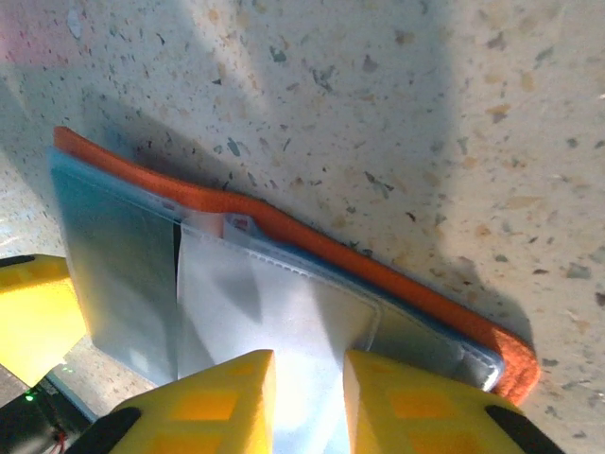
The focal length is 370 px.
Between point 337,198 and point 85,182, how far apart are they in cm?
7.7

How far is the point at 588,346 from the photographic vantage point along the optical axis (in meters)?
0.064

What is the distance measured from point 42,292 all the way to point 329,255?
0.129 meters

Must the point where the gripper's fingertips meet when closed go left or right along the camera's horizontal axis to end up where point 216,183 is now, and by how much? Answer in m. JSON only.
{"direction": "left", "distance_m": 0.026}

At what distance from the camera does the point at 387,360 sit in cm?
8.1

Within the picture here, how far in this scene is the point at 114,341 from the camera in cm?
14.8

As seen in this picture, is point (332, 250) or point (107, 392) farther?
point (107, 392)

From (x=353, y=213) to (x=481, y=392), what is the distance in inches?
1.67

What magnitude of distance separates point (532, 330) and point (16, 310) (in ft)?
0.569

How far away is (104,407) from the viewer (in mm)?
277

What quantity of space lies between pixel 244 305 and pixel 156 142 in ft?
0.190

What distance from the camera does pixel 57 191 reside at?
11.8 cm

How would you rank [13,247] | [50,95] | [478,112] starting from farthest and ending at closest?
[13,247] → [50,95] → [478,112]

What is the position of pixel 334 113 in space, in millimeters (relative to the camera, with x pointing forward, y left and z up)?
(75, -6, 24)

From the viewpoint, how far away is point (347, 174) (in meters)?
0.079

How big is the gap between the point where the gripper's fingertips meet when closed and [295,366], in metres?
0.007

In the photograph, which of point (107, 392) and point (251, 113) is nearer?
point (251, 113)

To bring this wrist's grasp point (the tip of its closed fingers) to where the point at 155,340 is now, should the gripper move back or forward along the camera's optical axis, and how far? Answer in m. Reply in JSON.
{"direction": "forward", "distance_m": 0.037}

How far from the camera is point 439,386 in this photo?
7.0 cm

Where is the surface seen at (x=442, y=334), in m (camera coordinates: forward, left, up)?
(0.074, -0.028, -0.021)

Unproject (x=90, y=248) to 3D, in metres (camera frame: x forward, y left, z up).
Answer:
(0.124, 0.072, -0.006)

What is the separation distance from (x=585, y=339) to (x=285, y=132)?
7.0 cm

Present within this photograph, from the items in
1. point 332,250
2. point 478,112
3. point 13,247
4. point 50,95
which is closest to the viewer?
point 478,112

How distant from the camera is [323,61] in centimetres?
7.2

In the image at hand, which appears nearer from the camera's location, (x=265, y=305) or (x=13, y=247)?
(x=265, y=305)

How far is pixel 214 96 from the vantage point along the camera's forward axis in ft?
0.304

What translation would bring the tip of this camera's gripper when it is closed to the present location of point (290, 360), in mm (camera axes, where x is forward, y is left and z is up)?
(6, 5, 0)
